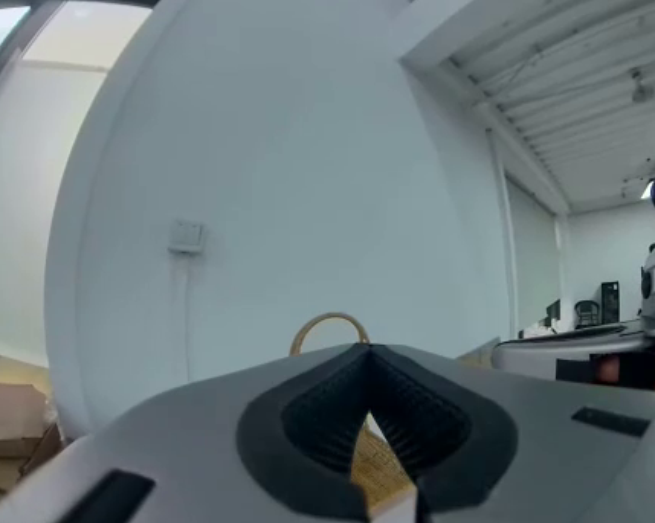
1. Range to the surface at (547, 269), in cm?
about 274.2cm
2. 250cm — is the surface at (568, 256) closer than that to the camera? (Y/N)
N
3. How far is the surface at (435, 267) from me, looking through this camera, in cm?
about 101.9cm
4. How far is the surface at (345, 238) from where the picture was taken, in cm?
about 79.8cm
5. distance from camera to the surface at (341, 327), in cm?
about 77.0cm
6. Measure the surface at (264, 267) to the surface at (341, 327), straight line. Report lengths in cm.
about 31.7cm
